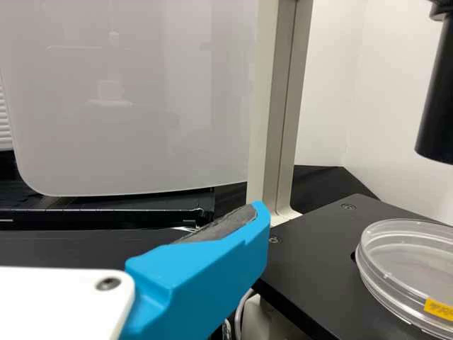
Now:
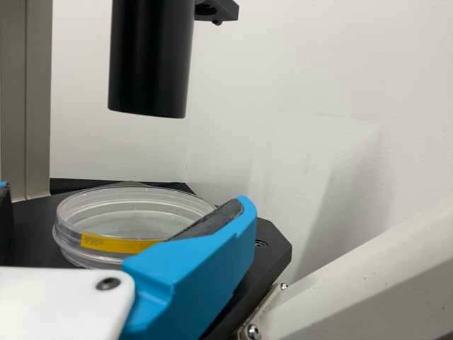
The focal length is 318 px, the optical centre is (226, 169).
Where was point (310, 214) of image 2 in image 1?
out of view
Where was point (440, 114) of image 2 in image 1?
out of view
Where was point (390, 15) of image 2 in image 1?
out of view
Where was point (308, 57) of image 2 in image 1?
out of view
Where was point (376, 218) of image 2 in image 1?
out of view
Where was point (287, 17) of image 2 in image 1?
out of view
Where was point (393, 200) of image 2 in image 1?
out of view
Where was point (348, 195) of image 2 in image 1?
out of view
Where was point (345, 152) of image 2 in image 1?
out of view
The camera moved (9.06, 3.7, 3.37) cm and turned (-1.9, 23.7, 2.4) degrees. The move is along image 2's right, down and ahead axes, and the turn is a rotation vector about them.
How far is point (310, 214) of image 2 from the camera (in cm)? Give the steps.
In image 1: out of view, so can't triangulate
Depth ~ 43.3 cm
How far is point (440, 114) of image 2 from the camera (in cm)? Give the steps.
In image 1: out of view, so can't triangulate
Depth ~ 28.4 cm
